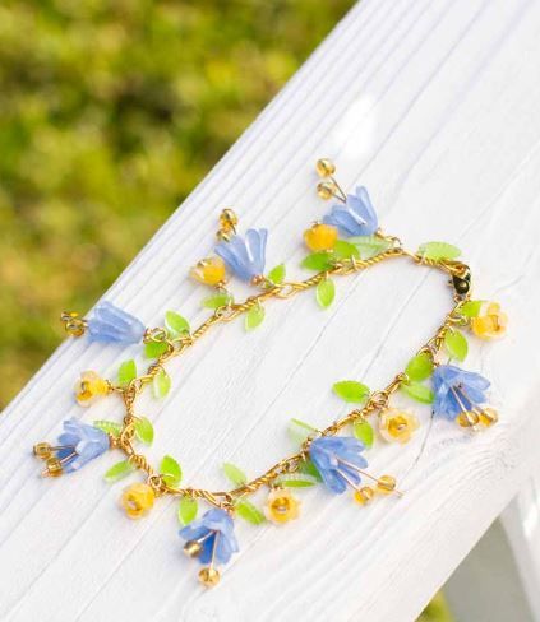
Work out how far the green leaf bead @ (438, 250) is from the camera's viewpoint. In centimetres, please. About 34 cm.
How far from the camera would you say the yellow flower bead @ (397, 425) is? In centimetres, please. Somewhere near 32 cm.
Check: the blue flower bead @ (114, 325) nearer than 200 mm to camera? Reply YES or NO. NO.
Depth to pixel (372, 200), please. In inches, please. 14 in.
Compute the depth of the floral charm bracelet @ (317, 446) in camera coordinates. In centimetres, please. The floral charm bracelet @ (317, 446) sits about 32 cm away.
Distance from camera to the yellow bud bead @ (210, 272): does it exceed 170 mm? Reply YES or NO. YES.
